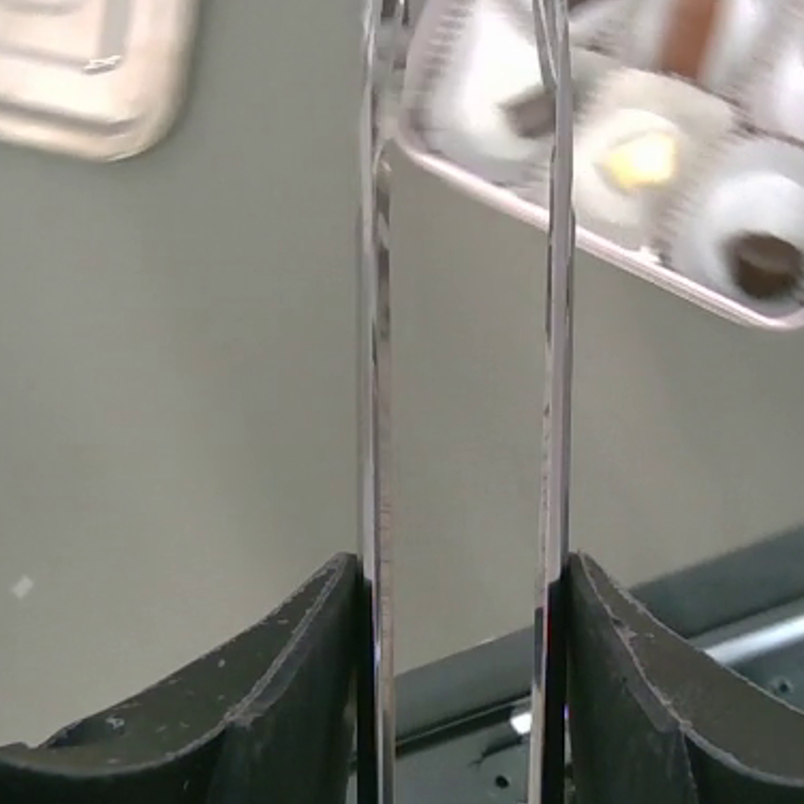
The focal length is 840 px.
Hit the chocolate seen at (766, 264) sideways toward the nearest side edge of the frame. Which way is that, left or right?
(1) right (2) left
1

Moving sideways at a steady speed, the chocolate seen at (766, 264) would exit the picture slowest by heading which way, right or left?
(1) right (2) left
2

